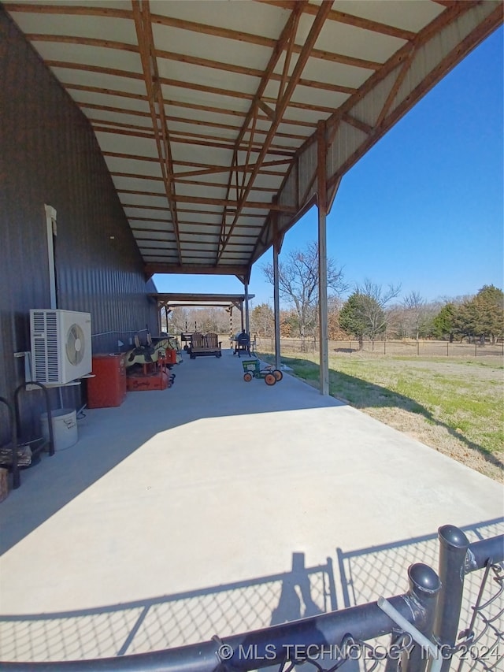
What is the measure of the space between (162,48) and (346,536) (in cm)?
604

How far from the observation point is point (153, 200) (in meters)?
8.56

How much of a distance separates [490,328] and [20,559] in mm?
29626

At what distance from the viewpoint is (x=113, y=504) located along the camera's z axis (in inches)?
87.6

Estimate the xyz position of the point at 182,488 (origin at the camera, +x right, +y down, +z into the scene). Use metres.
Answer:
(-0.60, 1.32, 2.43)

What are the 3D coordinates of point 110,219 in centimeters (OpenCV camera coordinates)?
(-363, -299, 724)

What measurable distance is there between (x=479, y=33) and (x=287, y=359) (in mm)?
10506

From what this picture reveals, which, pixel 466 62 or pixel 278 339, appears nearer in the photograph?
pixel 466 62

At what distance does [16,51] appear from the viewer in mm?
3445

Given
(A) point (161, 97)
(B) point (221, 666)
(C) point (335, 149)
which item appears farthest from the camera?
(C) point (335, 149)

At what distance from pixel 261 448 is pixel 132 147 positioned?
7.20m

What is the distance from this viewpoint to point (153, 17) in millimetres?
3418

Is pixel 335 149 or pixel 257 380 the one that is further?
pixel 257 380

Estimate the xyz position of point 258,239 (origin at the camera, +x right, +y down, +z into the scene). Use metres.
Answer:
(0.25, -3.63, 10.66)

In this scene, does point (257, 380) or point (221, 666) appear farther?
point (257, 380)

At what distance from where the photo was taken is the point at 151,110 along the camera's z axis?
4305 mm

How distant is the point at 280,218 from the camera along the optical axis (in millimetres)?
8453

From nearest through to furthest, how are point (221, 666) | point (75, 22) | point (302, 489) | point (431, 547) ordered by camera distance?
1. point (221, 666)
2. point (431, 547)
3. point (302, 489)
4. point (75, 22)

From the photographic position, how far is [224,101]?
5035 millimetres

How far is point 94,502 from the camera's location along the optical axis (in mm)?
2252

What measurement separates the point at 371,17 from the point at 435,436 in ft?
17.2

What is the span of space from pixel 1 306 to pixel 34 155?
2155 millimetres

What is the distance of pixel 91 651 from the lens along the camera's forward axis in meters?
1.23
